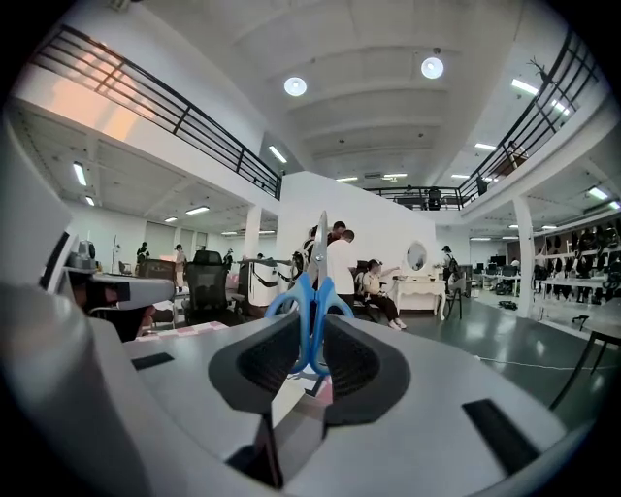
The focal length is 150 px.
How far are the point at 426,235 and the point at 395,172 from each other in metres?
5.415

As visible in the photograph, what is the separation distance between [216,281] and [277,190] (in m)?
3.624

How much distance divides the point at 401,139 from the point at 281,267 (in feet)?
21.230

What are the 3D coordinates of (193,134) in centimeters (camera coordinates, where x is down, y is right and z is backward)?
(-217.8, -235.0, -203.8)

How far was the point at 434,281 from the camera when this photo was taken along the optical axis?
2299mm

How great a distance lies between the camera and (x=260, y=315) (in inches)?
93.44

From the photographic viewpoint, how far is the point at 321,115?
4.280 m

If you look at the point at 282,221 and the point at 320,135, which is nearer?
the point at 282,221

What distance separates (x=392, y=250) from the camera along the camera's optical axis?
2877 millimetres

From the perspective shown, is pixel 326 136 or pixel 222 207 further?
pixel 326 136

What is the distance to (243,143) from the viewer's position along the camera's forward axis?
10.551 ft

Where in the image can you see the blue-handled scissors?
[310, 310]

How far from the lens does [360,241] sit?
3.150 m

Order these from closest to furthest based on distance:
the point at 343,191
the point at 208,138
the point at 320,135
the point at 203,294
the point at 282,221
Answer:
the point at 203,294 → the point at 208,138 → the point at 343,191 → the point at 282,221 → the point at 320,135

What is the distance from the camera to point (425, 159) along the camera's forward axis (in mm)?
5089

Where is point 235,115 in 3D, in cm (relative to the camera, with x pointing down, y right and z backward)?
(-335.2, -198.4, -283.2)

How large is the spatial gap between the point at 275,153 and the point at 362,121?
3.798 metres

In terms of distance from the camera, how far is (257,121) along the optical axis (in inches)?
139.91
